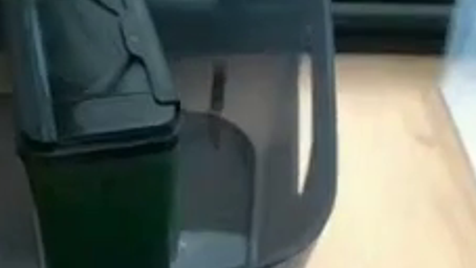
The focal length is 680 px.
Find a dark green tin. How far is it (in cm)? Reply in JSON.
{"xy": [93, 145], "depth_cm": 12.9}
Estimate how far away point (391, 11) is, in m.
0.28
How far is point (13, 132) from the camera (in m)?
0.24
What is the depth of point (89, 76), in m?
0.14
